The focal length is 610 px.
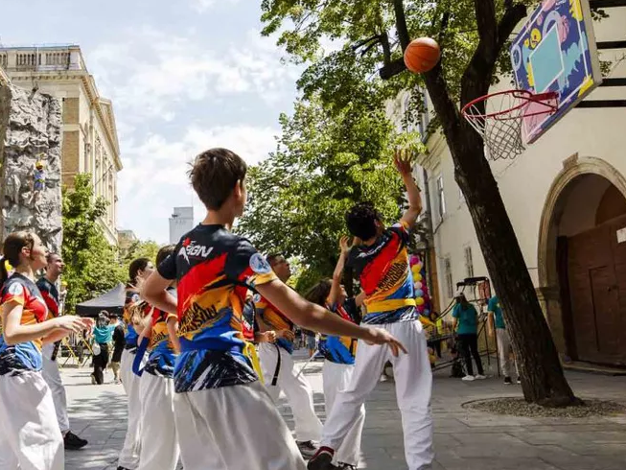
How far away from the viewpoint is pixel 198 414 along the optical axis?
255 centimetres

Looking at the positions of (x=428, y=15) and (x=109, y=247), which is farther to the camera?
(x=109, y=247)

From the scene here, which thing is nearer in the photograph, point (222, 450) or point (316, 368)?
point (222, 450)

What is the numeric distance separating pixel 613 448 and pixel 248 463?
4.46 m

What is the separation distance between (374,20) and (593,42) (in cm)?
529

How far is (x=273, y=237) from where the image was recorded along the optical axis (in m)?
26.2

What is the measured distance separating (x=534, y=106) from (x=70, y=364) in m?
20.9

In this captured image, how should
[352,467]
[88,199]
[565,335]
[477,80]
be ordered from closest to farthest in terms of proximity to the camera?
[352,467] → [477,80] → [565,335] → [88,199]

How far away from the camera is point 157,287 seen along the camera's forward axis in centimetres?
296

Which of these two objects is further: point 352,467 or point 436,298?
point 436,298

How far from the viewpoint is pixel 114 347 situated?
15.3 metres

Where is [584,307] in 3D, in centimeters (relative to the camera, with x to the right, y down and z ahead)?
(633, 170, 1448)

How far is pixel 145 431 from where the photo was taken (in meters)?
3.81

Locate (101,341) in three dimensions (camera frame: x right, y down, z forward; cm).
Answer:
(-539, 272, 1531)

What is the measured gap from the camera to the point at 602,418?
7.12 m

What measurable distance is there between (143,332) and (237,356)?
1.86 metres

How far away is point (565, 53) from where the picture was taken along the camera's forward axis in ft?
19.8

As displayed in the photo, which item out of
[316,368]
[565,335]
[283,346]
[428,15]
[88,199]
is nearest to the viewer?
[283,346]

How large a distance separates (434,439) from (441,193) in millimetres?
18857

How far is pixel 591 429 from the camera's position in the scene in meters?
6.53

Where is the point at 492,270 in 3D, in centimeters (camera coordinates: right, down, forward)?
(243, 48, 838)

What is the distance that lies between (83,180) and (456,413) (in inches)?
1222

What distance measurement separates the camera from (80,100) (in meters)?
47.2
